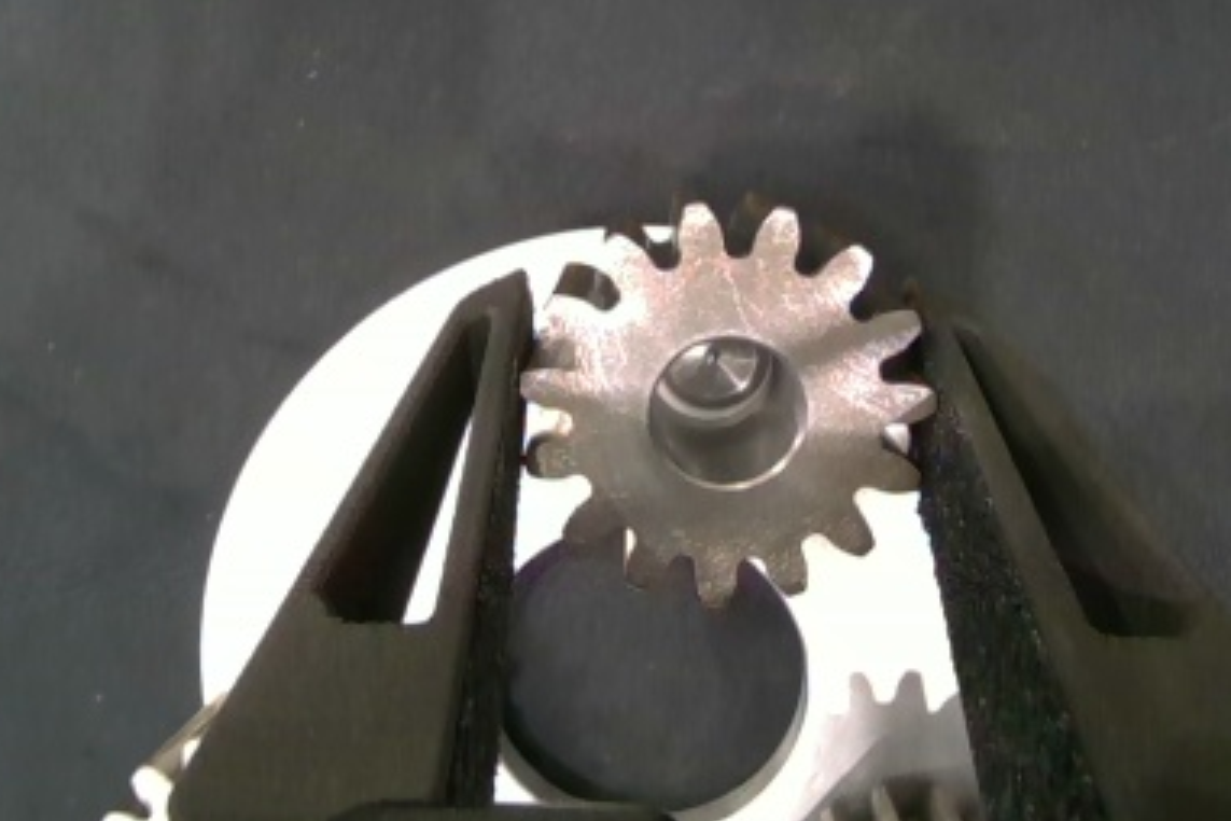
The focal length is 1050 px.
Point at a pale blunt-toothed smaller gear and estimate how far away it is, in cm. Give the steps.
Position in the image: (770, 463)
Opposite edges: (703, 209), (751, 562)
Apparent size = √((751 - 703)² + (562 - 209)²) = 356 px
Real size ≈ 3.5 cm
Distance = focal length · real size / apparent size = 1050 · 3.5 / 356 = 10.3 cm
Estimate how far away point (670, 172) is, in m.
0.162
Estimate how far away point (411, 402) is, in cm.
10.1
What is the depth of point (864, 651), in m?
0.160
